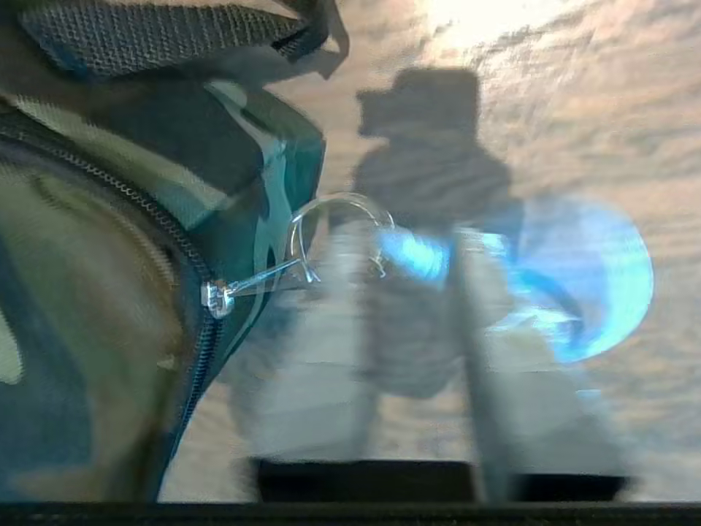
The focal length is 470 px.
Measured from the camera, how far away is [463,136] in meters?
0.263

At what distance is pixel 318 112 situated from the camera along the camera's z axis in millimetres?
273

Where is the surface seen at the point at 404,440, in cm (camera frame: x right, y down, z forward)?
(4.2, 13.9, 36.6)

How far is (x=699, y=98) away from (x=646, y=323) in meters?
0.134

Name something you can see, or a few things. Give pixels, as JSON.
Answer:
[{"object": "ring", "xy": [298, 256]}, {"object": "zip", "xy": [217, 298]}]

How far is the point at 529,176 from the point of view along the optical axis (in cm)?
26.5

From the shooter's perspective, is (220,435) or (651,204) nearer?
(651,204)

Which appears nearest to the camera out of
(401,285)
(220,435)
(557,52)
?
(557,52)

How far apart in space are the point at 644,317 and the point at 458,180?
0.482ft

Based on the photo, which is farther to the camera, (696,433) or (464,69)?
(696,433)

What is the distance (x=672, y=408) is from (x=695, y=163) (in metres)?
0.170

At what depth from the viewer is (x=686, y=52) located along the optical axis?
0.225 meters

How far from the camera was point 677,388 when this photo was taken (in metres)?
0.302

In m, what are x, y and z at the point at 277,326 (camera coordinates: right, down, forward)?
(-0.053, 0.047, 0.343)

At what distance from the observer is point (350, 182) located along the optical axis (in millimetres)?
286

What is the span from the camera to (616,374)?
0.306m

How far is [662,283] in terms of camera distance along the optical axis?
275mm

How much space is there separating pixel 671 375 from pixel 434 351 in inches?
6.12
